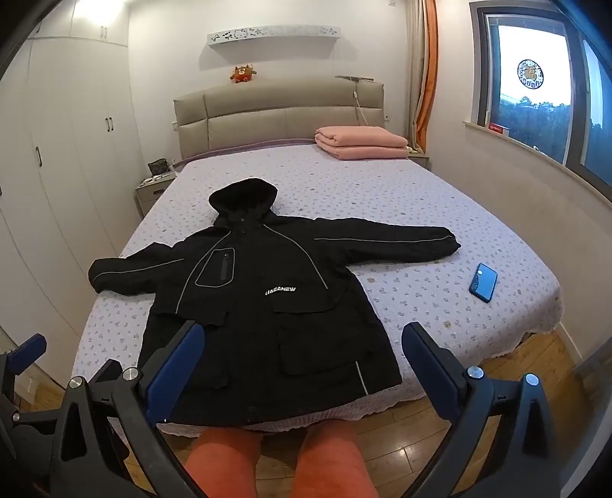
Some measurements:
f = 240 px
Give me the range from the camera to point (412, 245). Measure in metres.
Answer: 0.674 metres
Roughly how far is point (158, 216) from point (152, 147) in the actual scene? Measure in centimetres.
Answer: 164.0 centimetres
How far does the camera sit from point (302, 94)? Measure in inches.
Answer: 68.0 inches
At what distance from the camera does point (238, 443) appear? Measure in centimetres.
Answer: 37.0 centimetres
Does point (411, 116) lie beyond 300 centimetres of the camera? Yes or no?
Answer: No
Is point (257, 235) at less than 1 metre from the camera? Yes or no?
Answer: Yes
